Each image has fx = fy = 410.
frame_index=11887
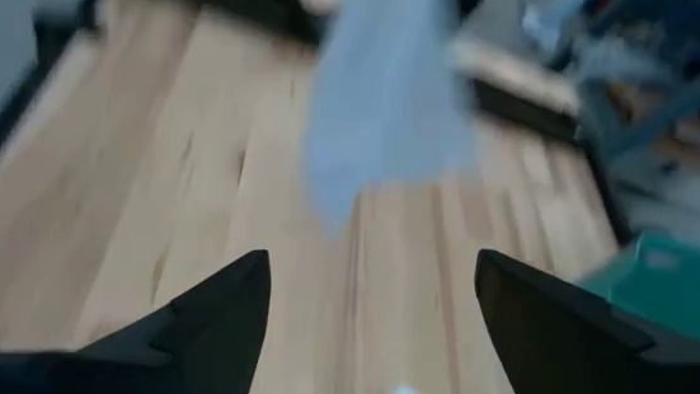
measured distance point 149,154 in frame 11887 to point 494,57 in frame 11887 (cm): 60.2
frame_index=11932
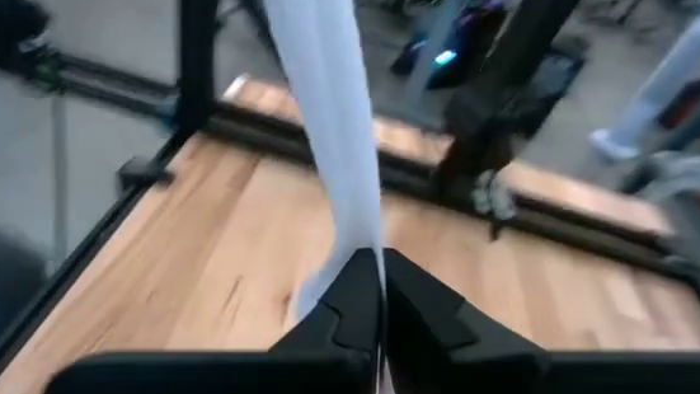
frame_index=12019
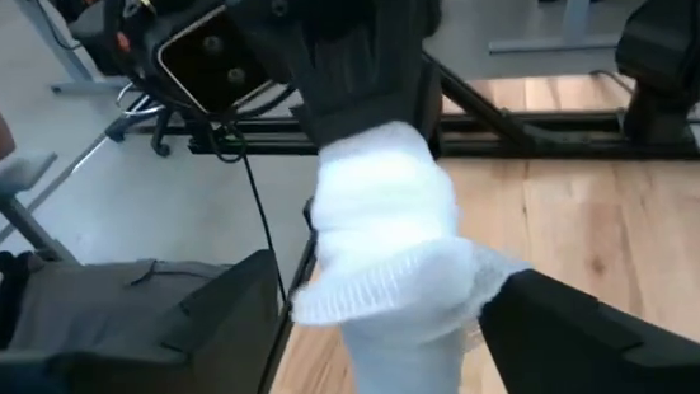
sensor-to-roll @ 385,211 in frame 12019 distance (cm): 9.6
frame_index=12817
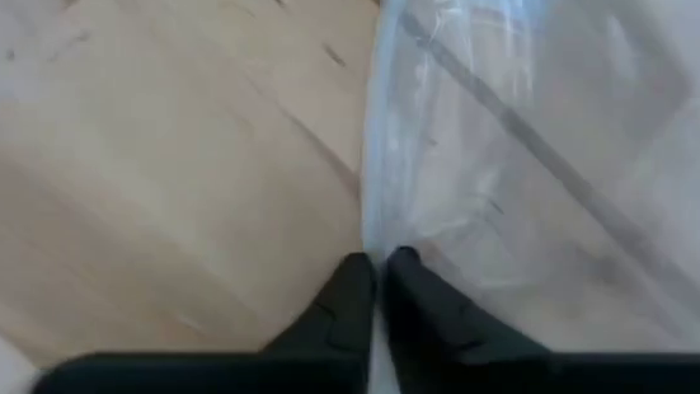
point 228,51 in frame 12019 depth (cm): 17.0
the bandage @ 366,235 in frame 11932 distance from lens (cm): 11.0
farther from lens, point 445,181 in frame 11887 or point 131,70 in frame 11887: point 445,181 in frame 11887
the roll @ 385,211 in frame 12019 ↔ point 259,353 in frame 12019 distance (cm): 4.2
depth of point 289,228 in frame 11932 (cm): 46.0
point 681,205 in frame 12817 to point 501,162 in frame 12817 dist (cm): 5.0
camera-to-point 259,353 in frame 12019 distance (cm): 8.6
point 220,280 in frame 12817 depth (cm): 8.4
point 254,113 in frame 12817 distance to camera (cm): 8.6
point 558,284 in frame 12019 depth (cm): 8.4
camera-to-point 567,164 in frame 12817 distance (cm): 10.2
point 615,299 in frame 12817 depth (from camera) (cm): 10.4
